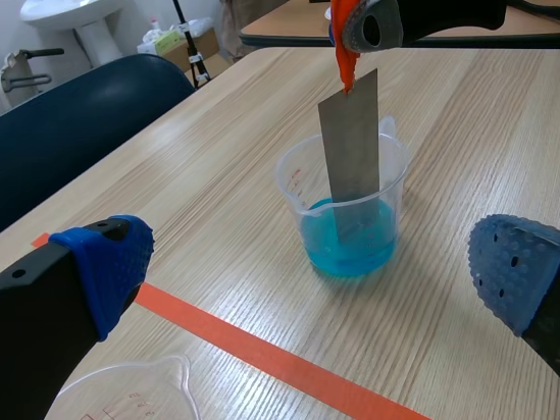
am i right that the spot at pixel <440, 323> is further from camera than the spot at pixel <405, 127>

No

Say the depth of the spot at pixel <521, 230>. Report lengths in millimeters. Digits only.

84

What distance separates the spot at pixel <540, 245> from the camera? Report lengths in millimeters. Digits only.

80

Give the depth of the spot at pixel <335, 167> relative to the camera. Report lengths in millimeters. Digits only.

264

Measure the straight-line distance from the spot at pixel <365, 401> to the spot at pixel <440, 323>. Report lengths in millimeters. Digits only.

74

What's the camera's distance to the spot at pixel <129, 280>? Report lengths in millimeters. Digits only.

100

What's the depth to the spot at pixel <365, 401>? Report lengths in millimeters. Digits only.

240

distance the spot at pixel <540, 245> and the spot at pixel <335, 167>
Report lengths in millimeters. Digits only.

188

